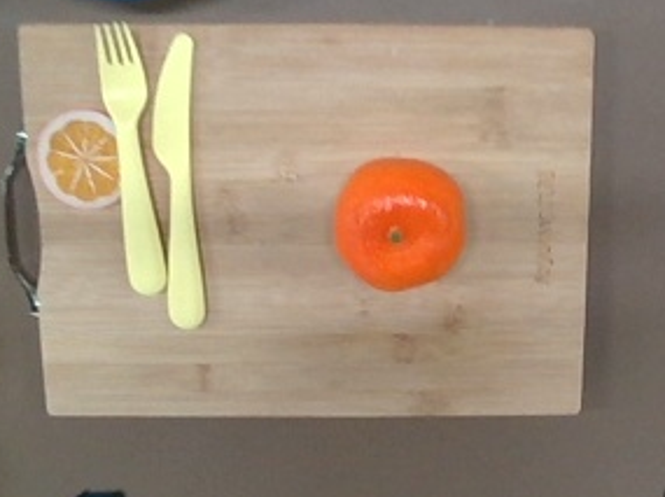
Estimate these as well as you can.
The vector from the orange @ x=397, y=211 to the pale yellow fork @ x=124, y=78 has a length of 17.8 cm.
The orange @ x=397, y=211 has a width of 7.1 cm.
